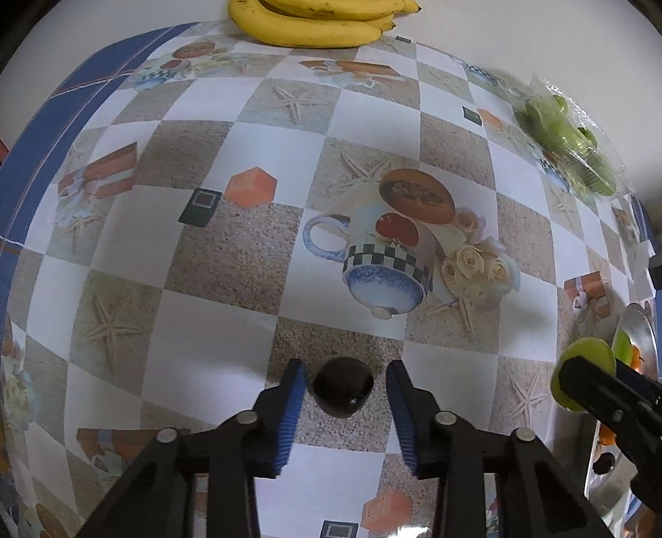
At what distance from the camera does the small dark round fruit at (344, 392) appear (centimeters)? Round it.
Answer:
around 10cm
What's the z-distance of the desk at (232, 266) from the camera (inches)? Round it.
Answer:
around 5in
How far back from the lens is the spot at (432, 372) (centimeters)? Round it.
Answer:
around 13cm
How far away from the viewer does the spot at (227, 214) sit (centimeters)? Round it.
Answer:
around 14cm
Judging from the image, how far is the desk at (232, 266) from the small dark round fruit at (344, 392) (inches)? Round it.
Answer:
around 3in
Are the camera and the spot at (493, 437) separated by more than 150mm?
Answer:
no
